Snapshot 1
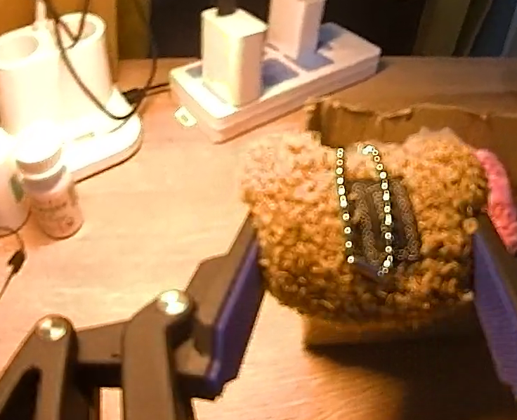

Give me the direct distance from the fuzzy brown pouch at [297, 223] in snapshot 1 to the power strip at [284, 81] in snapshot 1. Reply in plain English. As the crow flies, the fuzzy brown pouch at [297, 223] in snapshot 1 to the power strip at [284, 81] in snapshot 1 is 24.5 cm.
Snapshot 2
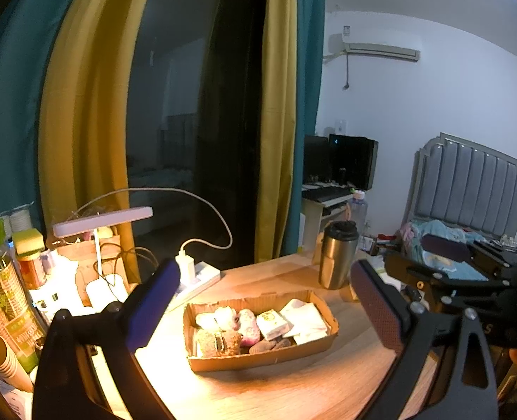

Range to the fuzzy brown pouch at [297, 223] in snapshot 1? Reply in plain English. The picture puts the fuzzy brown pouch at [297, 223] in snapshot 1 at a depth of 10.3 cm.
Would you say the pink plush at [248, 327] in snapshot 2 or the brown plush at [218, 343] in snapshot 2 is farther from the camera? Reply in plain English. Between the pink plush at [248, 327] in snapshot 2 and the brown plush at [218, 343] in snapshot 2, the more distant from the lens is the pink plush.
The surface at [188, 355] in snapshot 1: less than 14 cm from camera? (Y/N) Y
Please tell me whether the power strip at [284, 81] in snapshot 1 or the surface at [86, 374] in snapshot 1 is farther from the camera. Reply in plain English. Of the power strip at [284, 81] in snapshot 1 and the surface at [86, 374] in snapshot 1, the one farther from the camera is the power strip at [284, 81] in snapshot 1.
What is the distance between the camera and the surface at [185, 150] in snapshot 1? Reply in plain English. Seen from the camera, the surface at [185, 150] in snapshot 1 lies at a depth of 30.7 cm.
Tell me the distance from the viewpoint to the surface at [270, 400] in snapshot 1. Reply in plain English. The surface at [270, 400] in snapshot 1 is at a depth of 19.5 cm.
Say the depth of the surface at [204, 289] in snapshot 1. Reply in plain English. The camera sees the surface at [204, 289] in snapshot 1 at a depth of 9.4 cm.
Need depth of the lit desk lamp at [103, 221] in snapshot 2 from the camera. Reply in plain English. The lit desk lamp at [103, 221] in snapshot 2 appears at a camera distance of 22.6 cm.
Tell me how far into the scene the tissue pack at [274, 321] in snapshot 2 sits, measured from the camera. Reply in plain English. As far as I can tell, the tissue pack at [274, 321] in snapshot 2 is 35.4 cm from the camera.
